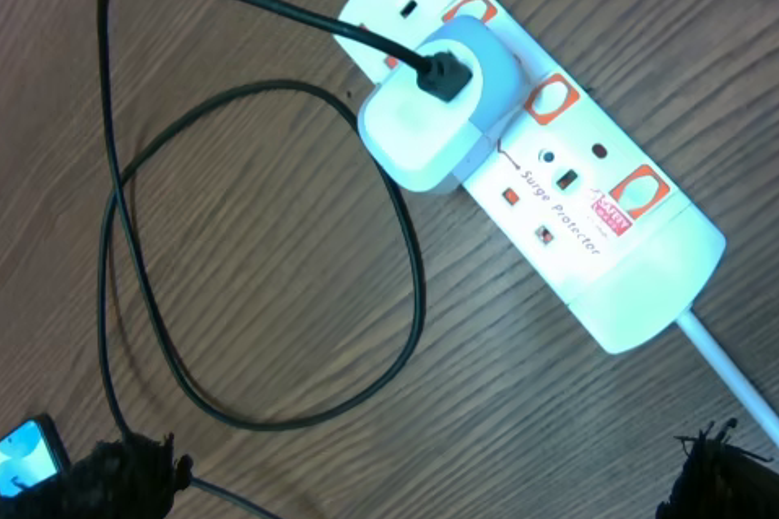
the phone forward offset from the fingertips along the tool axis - 217 millimeters
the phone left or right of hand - Left
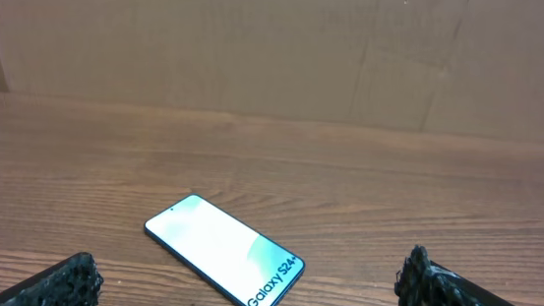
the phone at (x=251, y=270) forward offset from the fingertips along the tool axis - 145 millimeters
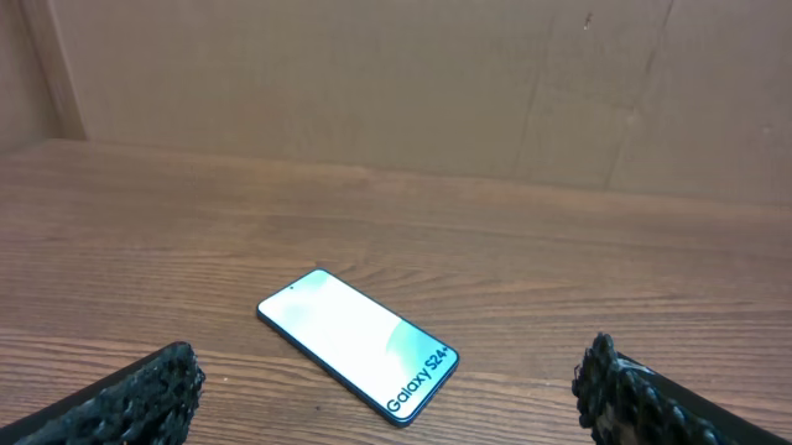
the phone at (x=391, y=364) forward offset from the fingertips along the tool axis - 145 millimeters
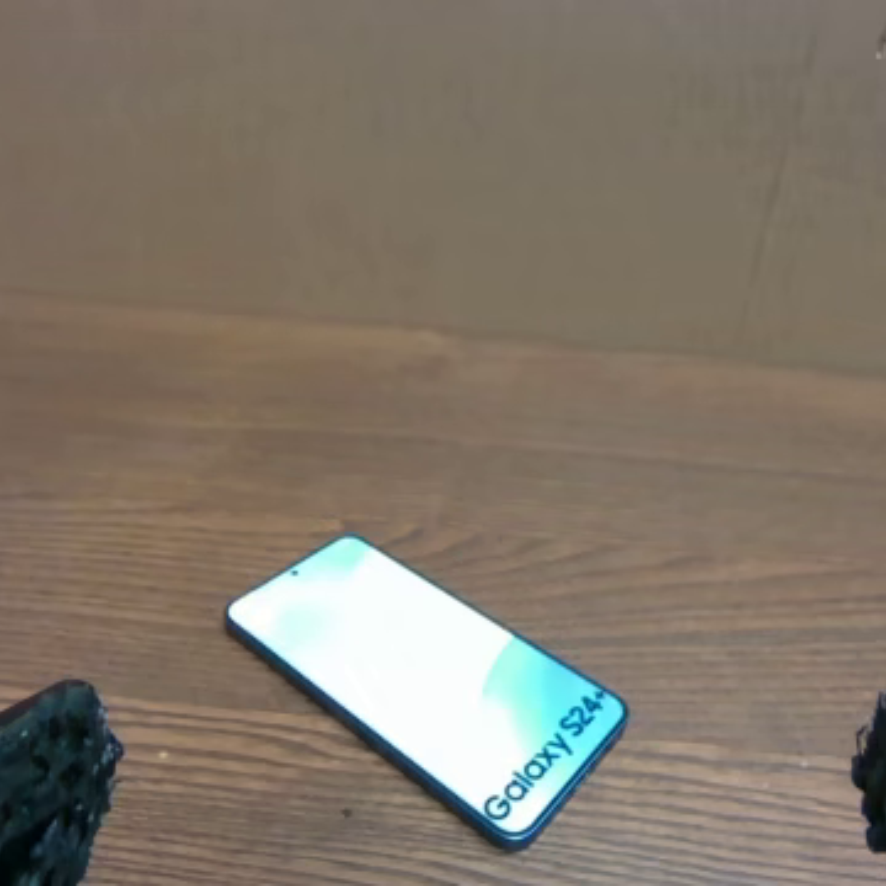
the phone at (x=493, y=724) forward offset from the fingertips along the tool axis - 145 millimeters
